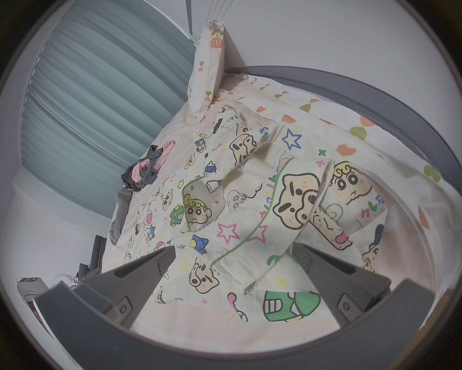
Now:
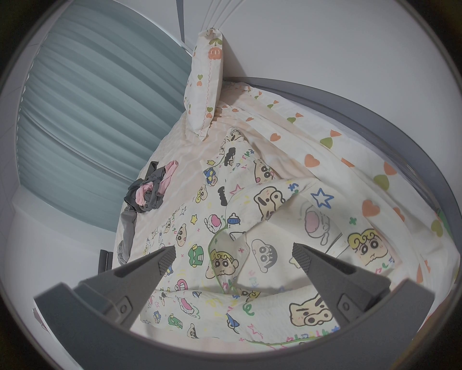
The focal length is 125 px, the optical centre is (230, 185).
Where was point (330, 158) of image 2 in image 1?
[307, 117]
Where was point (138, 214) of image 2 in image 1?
[134, 194]
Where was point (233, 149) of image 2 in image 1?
[222, 119]
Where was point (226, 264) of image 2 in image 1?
[199, 213]
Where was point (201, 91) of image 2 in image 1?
[201, 76]
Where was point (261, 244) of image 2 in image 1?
[235, 194]
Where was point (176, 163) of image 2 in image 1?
[173, 143]
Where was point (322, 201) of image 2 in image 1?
[291, 142]
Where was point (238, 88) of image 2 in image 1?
[238, 77]
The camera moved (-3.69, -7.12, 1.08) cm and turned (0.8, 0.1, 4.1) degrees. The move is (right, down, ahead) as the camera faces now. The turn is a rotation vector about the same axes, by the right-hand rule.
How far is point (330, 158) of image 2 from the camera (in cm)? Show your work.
Match in image 1: (307, 117)
Lens distortion: too large to triangulate
Depth by eye ≈ 15.0 cm
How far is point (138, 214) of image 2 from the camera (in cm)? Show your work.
Match in image 1: (134, 194)
Lens distortion: too large to triangulate
Depth by eye ≈ 63.0 cm
